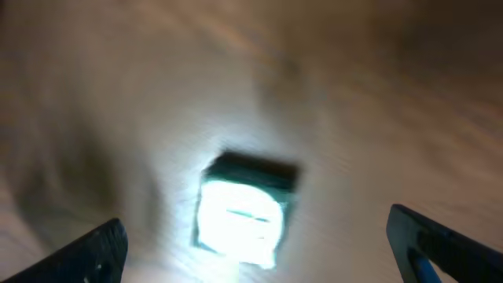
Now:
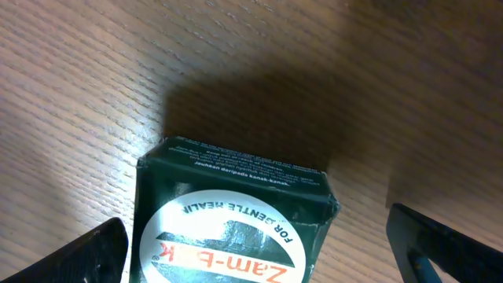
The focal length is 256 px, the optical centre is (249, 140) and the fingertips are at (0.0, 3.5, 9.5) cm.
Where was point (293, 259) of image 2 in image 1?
[274, 222]
